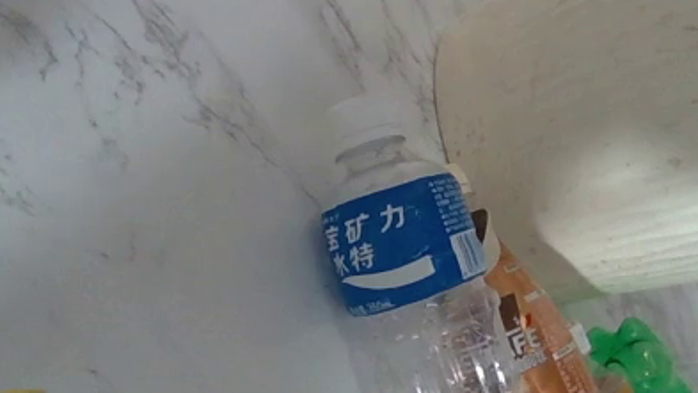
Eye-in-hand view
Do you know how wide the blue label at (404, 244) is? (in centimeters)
The blue label at (404, 244): about 6.0 cm.

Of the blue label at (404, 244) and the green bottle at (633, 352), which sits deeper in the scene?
It would be the green bottle.

